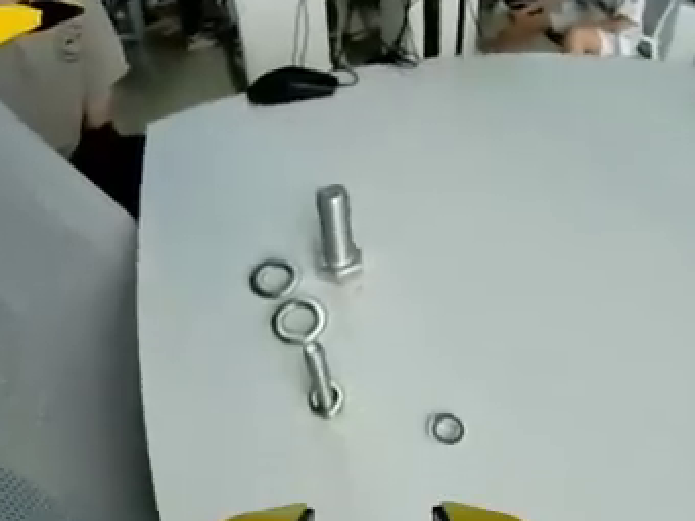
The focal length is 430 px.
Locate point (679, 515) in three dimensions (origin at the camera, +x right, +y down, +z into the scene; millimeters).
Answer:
(192, 138, 159)

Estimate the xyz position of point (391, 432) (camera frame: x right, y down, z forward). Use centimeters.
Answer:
(2.4, 9.1, 21.6)

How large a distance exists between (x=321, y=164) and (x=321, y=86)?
15.7cm

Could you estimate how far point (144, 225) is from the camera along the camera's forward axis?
36.0cm

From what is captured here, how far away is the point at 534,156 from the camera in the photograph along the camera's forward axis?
0.397 m

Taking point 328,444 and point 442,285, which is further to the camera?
point 442,285

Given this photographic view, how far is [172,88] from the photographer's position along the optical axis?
104.93 inches

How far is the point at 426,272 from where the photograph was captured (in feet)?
0.968

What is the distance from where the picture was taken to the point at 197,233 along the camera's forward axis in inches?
13.49

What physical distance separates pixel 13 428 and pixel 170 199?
10.26 inches

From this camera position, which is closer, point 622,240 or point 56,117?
point 622,240

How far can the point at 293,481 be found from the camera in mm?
200

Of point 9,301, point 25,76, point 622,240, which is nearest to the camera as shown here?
point 9,301

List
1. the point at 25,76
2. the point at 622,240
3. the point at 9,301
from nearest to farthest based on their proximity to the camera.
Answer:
the point at 9,301 → the point at 622,240 → the point at 25,76

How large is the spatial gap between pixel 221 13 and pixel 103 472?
4.142m

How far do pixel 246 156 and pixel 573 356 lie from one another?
346 millimetres

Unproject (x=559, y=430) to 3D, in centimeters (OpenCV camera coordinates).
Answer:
(11.9, 9.2, 20.8)

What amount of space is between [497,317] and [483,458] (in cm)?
9.5

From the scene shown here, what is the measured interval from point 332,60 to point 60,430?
7.534 ft

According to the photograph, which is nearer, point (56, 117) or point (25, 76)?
point (25, 76)

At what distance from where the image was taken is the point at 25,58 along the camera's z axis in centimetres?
58.7

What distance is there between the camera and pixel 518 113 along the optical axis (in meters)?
0.465

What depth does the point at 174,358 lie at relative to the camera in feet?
0.847
